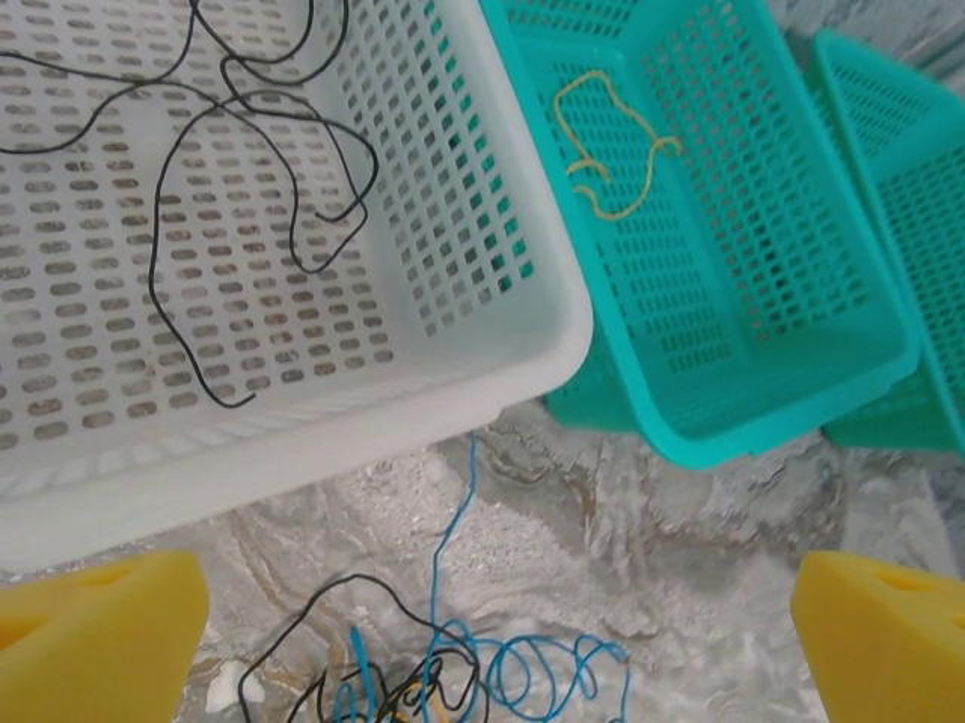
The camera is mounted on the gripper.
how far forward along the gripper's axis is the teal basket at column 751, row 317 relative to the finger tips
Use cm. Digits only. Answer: 34.8
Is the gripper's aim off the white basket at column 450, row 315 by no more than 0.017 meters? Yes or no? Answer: No
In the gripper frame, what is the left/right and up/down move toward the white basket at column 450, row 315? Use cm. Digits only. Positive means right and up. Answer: [-2.3, -3.3]
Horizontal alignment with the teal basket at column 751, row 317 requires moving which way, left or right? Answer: right
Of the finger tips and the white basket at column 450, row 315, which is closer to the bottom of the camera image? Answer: The finger tips
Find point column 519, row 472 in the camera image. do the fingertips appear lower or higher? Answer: Lower
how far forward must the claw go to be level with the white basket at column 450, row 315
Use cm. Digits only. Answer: 20.4
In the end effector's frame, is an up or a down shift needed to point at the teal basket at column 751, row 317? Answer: down
